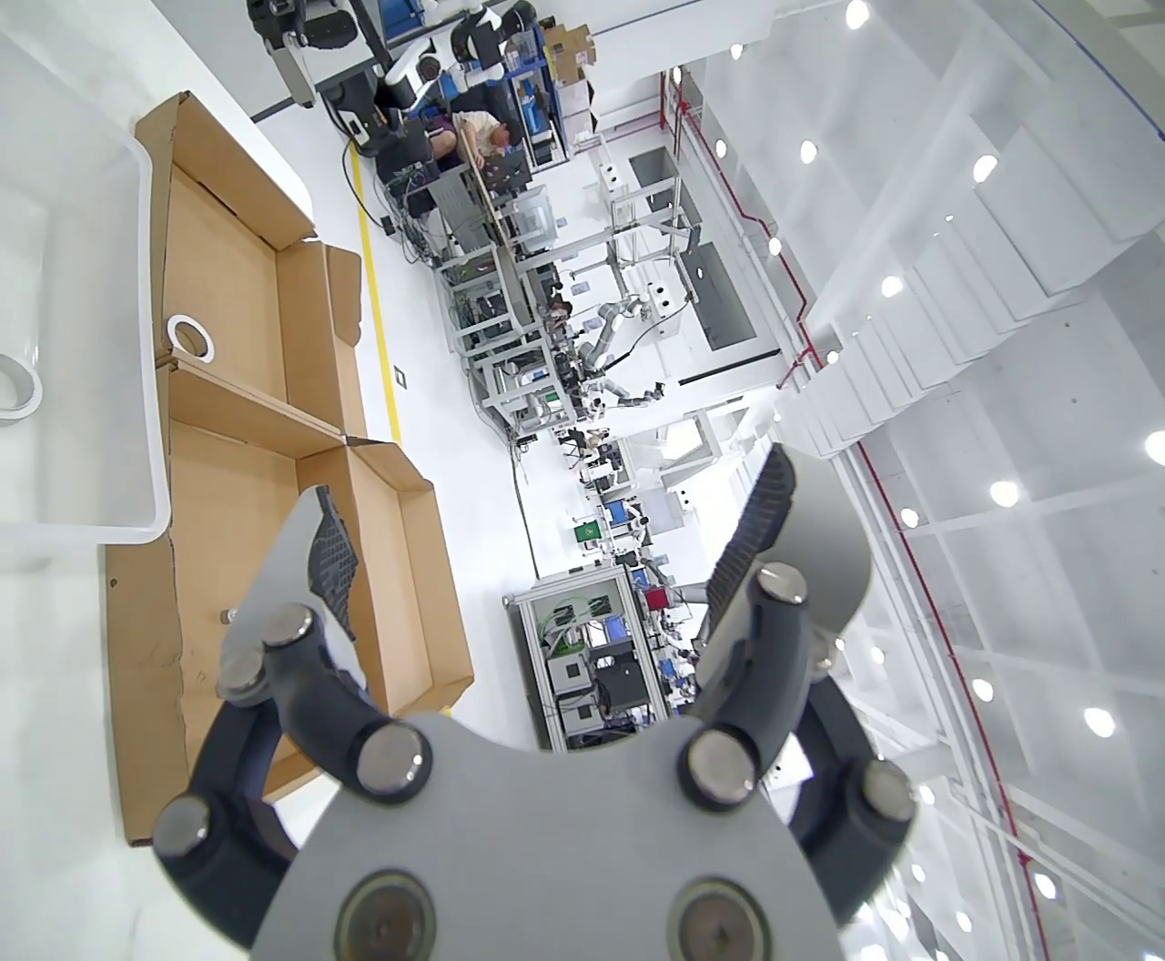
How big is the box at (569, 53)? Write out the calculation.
True size ≈ 40.7 cm
Edge pixels: (547, 58), (594, 48)
Apparent size = √((594 - 547)² + (58 - 48)²) = 48 px
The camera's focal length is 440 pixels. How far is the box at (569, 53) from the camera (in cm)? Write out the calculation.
Depth = focal length · true size / apparent size = 440 · 40.7 / 48 = 373.1 cm
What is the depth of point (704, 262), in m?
5.93
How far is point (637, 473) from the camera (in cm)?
617.2
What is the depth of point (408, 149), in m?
3.07
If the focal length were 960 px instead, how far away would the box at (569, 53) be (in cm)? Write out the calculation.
Depth = focal length · true size / apparent size = 960 · 40.7 / 48 = 814.0 cm
